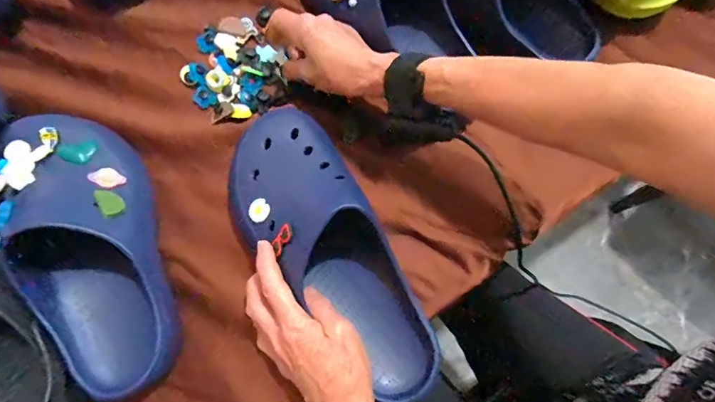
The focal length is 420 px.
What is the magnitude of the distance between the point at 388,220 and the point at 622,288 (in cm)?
87.0

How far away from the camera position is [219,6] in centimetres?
50.8

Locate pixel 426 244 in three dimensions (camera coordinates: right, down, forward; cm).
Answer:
(7.0, 4.4, 41.6)

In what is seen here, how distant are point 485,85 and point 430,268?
7.20 inches

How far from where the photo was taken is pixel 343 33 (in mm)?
400

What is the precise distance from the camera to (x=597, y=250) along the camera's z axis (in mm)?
1024

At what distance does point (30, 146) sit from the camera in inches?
15.58

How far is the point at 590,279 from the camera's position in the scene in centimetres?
101.8

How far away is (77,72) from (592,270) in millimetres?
1096

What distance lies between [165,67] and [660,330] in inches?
44.96

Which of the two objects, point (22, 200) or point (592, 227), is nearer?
point (22, 200)

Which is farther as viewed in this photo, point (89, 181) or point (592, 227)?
point (592, 227)

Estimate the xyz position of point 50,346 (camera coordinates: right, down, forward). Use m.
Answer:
(-0.256, 0.122, 0.357)

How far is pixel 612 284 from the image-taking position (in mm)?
1006

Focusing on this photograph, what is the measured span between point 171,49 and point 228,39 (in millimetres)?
68

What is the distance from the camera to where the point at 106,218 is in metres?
0.370

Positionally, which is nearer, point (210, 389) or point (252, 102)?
point (210, 389)

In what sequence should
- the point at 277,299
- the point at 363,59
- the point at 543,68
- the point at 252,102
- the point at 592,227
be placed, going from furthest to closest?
the point at 592,227 → the point at 252,102 → the point at 363,59 → the point at 277,299 → the point at 543,68

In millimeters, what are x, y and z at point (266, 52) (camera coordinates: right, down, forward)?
(-103, -169, 484)

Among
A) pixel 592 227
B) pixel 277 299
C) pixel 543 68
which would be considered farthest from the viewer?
pixel 592 227

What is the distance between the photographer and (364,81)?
1.237 ft

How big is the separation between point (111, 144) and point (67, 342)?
0.184 metres

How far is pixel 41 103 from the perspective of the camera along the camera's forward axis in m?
0.468
